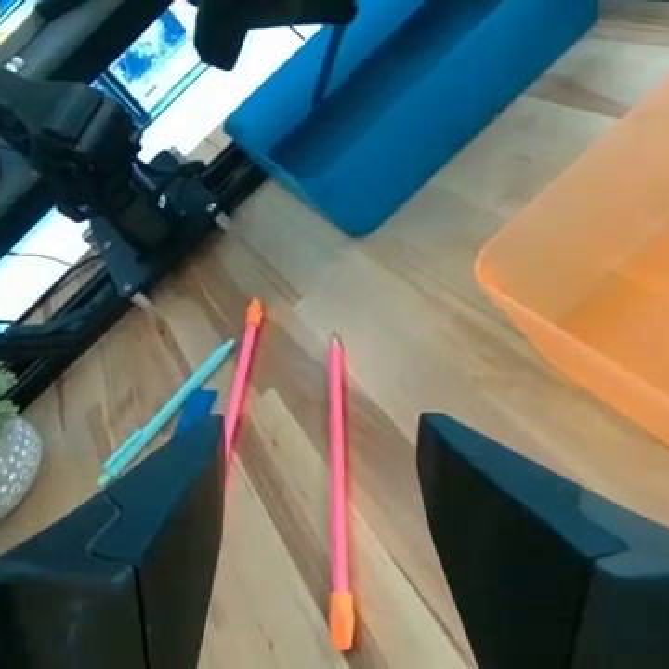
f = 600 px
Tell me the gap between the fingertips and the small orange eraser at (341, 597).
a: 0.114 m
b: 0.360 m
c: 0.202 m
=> c
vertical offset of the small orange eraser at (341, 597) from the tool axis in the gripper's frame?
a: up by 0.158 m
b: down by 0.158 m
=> b
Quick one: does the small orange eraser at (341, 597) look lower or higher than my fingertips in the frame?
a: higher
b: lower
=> b
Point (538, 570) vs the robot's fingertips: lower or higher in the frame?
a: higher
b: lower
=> b
